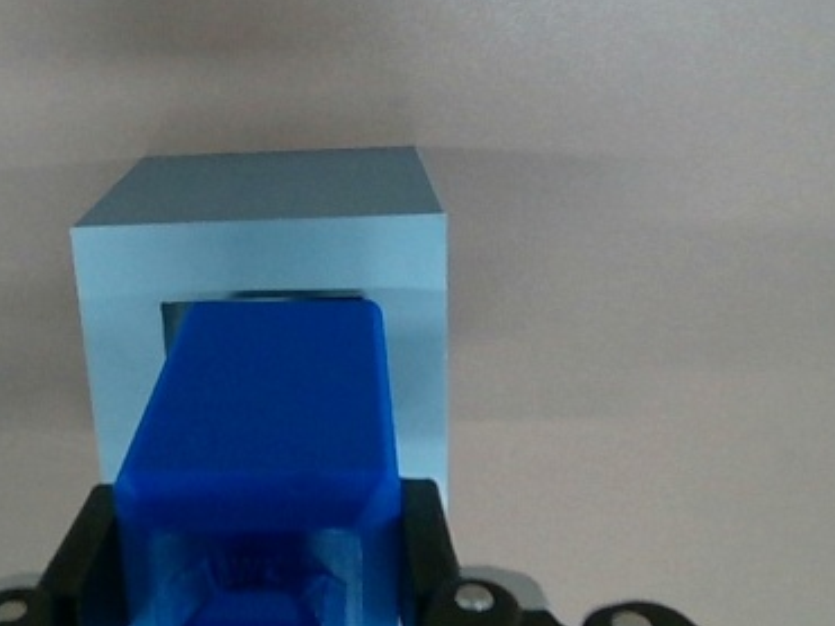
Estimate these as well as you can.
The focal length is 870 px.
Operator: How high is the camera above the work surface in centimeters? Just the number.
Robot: 28
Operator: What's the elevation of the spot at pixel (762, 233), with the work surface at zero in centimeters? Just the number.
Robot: 0
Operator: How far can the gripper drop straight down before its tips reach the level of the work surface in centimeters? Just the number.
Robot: 14
